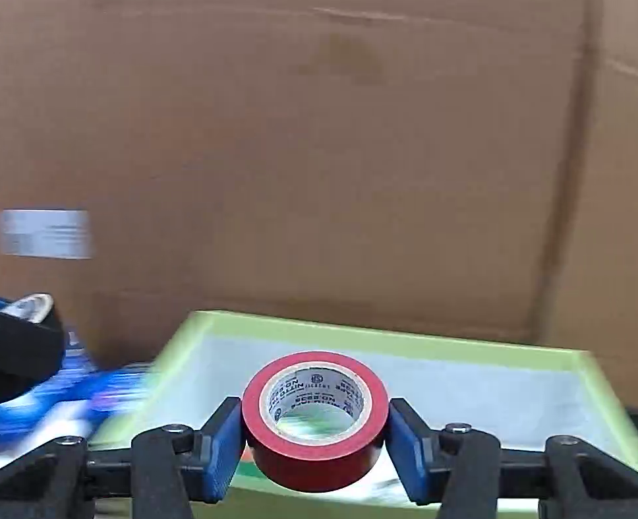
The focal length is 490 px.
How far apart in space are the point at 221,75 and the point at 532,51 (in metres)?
0.21

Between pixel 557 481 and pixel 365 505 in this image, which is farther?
pixel 365 505

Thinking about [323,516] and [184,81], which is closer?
[323,516]

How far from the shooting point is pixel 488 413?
1.114ft

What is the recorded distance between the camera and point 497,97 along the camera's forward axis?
0.30 metres

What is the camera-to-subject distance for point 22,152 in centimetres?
33.4

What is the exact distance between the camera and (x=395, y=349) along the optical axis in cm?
33.3

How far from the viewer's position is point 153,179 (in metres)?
0.33

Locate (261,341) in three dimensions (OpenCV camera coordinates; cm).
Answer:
(-4.1, 5.8, 34.5)

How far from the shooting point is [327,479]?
0.12m

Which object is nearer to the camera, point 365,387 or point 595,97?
point 365,387

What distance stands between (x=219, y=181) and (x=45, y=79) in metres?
0.16

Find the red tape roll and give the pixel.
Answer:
(316, 421)

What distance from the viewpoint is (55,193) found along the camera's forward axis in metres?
0.34

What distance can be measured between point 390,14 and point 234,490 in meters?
0.29

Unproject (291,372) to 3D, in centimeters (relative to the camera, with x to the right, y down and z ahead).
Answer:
(-0.8, 3.1, 13.4)

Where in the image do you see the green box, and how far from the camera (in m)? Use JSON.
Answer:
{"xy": [385, 339], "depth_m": 0.332}

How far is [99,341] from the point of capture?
0.38 meters

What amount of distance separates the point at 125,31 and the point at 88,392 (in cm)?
24.9
